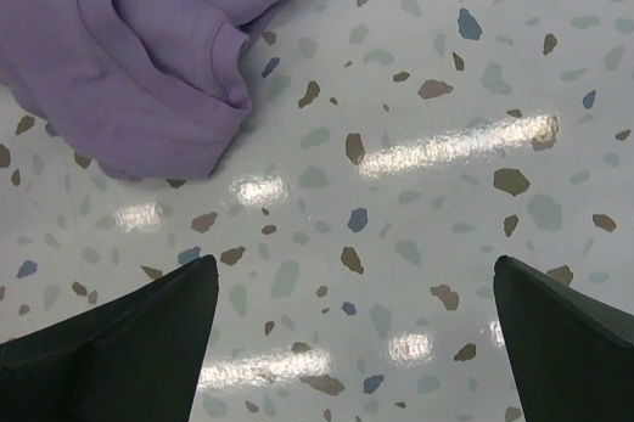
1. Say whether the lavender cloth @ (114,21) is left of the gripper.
yes
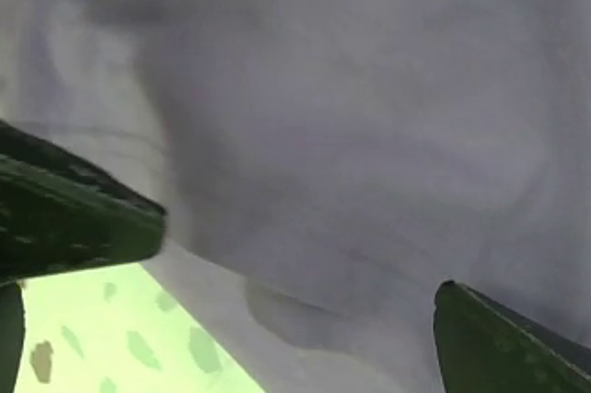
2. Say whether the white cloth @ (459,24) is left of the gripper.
no
